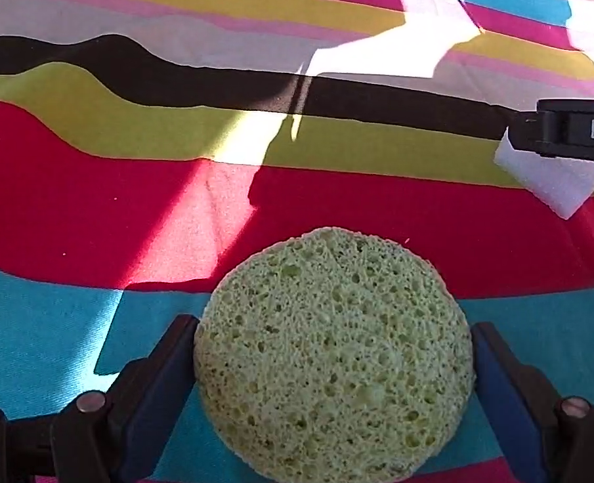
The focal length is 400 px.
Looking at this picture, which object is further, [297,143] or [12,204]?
[297,143]

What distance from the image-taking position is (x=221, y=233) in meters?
0.15

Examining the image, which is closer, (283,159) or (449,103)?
(283,159)

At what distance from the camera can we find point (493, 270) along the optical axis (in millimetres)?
157

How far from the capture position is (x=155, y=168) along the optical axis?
0.539 feet

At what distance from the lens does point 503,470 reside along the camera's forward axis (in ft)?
0.34

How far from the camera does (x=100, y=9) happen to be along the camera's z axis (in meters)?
0.22

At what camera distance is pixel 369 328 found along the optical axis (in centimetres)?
10.0

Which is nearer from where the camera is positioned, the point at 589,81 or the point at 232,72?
the point at 232,72

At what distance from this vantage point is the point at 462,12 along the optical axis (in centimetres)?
32.5

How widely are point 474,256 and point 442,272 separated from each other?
0.78 inches

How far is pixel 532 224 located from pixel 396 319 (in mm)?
124

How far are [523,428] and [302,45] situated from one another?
259 millimetres

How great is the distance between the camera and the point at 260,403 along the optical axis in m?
0.10

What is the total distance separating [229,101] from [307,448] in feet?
0.56

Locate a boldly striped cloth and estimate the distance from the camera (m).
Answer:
[2,172], 0.119 m

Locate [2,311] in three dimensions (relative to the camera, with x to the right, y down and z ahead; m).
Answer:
(-0.096, 0.024, 0.105)

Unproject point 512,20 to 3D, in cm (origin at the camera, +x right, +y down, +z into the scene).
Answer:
(22.3, -23.2, 33.4)
